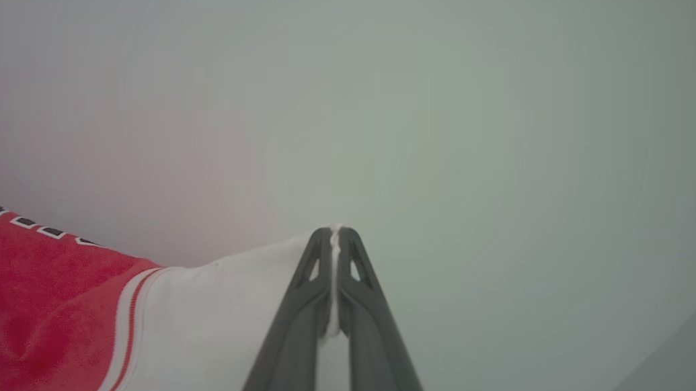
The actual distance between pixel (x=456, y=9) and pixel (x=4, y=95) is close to 25.9 cm.
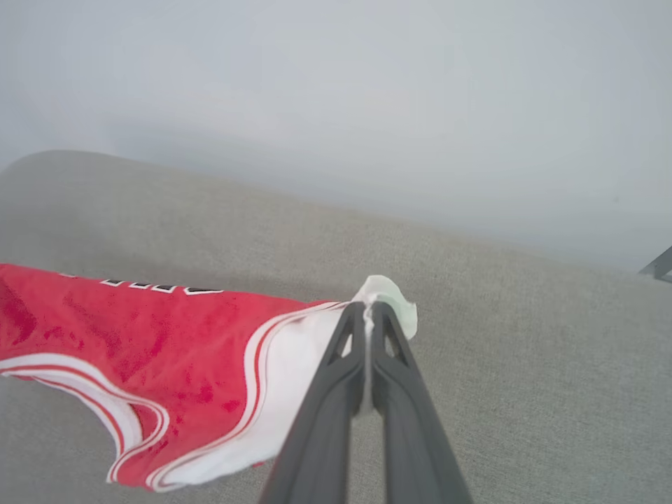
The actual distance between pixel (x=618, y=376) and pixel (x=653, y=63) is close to 26.6 cm.
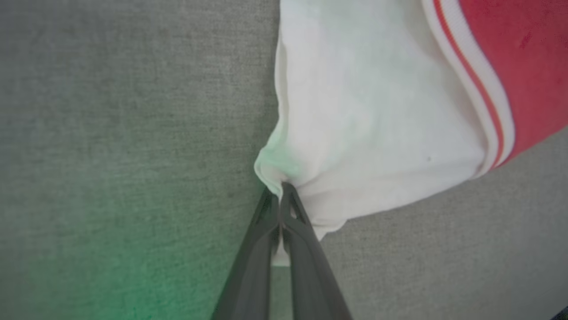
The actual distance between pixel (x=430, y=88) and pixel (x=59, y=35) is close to 15.0 cm.
